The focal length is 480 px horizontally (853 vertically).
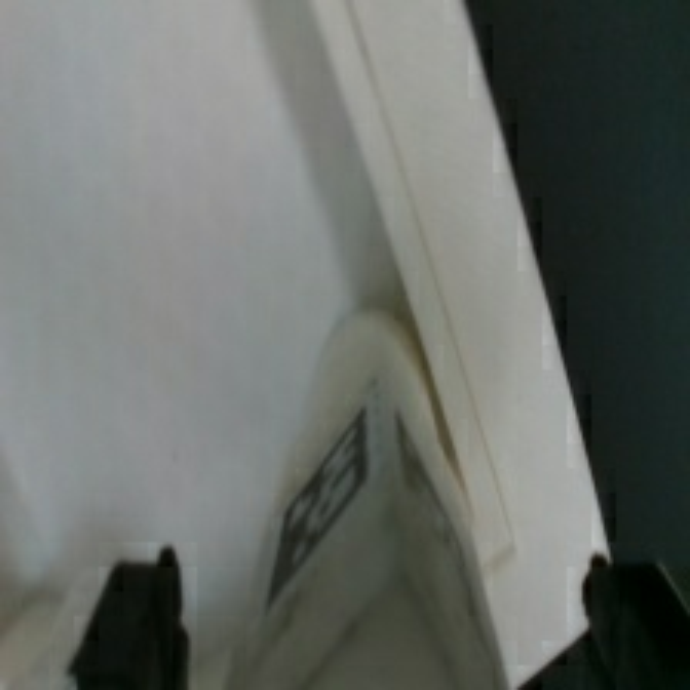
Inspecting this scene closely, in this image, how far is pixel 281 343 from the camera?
0.472 feet

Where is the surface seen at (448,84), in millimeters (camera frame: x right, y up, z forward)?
(21, 31, 107)

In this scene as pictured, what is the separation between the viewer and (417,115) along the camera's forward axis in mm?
108

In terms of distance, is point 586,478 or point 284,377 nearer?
point 586,478

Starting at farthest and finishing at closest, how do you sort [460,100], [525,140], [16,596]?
[16,596] > [525,140] > [460,100]

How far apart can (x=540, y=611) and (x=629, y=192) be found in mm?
70

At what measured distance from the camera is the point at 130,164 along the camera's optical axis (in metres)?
0.14

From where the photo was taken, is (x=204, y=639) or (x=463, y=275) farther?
(x=204, y=639)

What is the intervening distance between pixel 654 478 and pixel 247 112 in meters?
0.14

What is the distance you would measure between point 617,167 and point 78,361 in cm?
15.9

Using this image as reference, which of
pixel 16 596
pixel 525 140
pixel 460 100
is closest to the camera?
pixel 460 100

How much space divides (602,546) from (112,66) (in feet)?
0.48

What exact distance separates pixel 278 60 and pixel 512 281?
0.07 meters

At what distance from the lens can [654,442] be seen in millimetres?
147

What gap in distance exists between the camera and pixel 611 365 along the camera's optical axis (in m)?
0.14

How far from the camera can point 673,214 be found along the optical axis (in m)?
0.14

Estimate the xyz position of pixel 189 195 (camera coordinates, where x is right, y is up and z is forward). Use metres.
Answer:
(-0.045, 0.023, 0.138)

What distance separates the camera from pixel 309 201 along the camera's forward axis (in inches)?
5.42

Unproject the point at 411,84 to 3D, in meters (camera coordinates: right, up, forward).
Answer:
(0.013, 0.031, 0.107)

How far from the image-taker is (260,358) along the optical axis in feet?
0.47

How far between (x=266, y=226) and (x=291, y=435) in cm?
3.6

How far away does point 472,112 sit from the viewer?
0.352 ft

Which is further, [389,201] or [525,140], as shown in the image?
[525,140]
